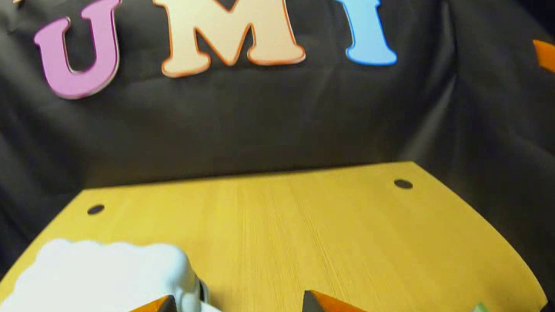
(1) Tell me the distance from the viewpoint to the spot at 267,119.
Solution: Looks like 0.602 m.
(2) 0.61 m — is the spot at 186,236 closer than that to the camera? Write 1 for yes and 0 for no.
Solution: 1
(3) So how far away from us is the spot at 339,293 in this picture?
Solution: Somewhere near 0.301 m.
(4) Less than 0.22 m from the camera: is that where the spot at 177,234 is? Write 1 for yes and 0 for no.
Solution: 0
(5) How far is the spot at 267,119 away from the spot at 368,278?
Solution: Somewhere around 0.451 m.
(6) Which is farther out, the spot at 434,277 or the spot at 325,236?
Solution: The spot at 325,236 is the more distant one.
